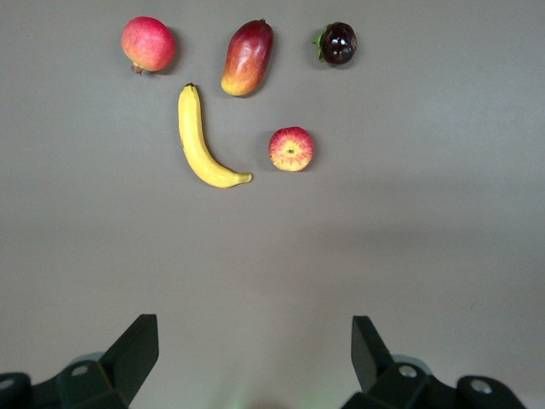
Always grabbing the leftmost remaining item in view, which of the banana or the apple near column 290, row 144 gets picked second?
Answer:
The apple.
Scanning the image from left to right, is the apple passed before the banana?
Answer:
No.
